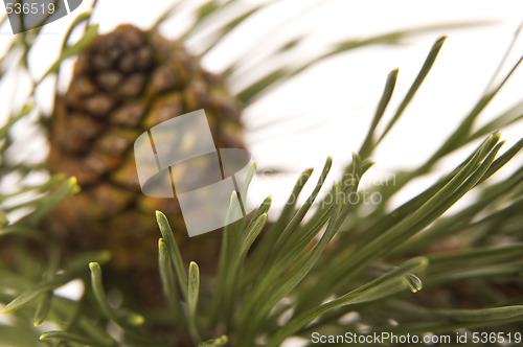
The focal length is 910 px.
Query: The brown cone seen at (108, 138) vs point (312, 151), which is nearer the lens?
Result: The brown cone seen at (108, 138)
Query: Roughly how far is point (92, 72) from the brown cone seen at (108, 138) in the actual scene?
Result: 15 mm
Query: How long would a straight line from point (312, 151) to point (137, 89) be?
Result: 68 mm
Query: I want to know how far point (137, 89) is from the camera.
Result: 185 mm
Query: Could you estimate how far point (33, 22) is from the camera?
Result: 170 mm
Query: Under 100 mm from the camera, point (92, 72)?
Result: Nope
